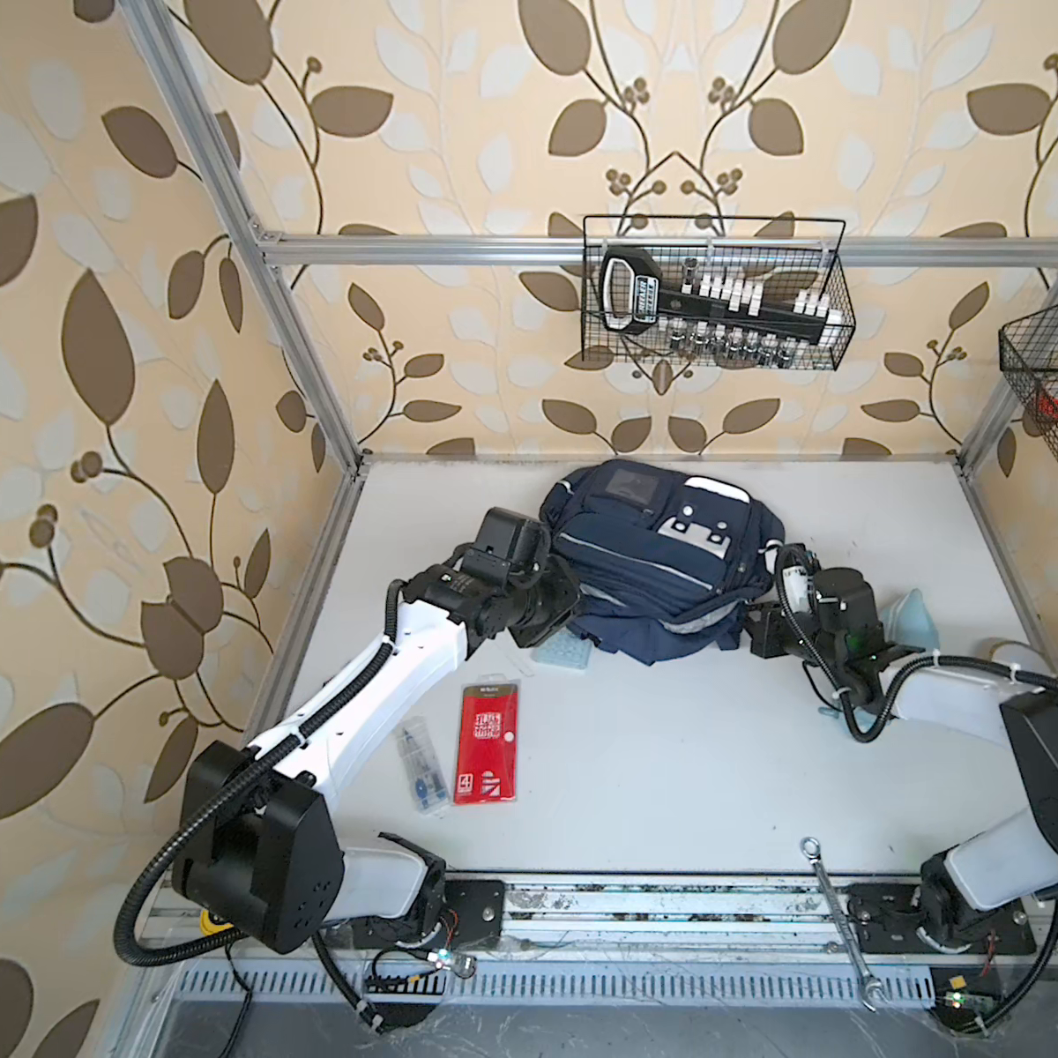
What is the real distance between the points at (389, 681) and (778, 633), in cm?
50.0
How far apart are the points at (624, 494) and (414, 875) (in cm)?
65.1
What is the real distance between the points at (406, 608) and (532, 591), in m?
0.164
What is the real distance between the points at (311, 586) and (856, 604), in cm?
88.4
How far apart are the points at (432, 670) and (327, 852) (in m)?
0.151
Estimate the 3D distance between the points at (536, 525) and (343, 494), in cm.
74.5
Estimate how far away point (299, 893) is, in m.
0.421
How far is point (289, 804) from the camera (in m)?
0.409
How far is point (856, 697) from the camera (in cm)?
69.0
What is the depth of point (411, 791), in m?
0.844
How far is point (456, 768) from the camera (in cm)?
86.7
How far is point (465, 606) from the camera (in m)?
0.575
